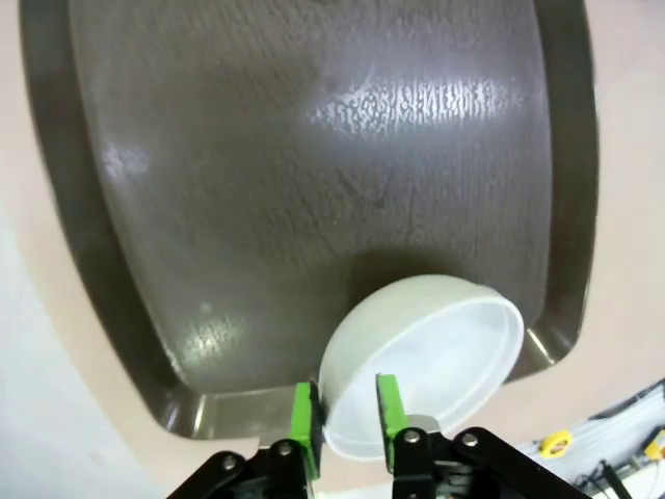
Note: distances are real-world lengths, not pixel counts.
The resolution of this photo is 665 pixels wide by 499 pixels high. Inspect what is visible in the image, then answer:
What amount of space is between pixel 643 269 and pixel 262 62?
0.361 m

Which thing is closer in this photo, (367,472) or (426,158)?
(426,158)

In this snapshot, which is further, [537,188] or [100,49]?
[537,188]

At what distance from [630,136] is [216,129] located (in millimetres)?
283

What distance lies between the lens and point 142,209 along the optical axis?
163 millimetres

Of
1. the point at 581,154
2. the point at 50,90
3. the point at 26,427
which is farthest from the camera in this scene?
the point at 26,427

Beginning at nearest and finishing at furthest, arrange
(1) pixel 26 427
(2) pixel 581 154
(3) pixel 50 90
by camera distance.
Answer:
(3) pixel 50 90 → (2) pixel 581 154 → (1) pixel 26 427

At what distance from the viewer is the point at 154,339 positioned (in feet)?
0.637

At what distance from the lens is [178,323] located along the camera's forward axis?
191 mm

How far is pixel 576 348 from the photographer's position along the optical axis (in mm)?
282

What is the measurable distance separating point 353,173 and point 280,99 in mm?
47

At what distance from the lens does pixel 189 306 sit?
0.612ft

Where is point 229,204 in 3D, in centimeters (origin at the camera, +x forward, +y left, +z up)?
(16.8, 4.4, 2.4)

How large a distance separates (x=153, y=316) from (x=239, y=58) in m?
0.138

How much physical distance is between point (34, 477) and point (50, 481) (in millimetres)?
20

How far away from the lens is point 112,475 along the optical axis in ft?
0.847

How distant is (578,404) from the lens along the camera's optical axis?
1.079ft

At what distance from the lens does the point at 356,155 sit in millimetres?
165

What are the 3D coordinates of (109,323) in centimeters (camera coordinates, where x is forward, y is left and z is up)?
(17.1, 11.1, -3.4)

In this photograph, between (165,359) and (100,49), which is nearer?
(100,49)

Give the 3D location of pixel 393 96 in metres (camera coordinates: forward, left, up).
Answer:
(0.156, -0.031, 0.072)

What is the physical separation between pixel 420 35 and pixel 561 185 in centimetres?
12.0

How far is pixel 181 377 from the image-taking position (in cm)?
20.8
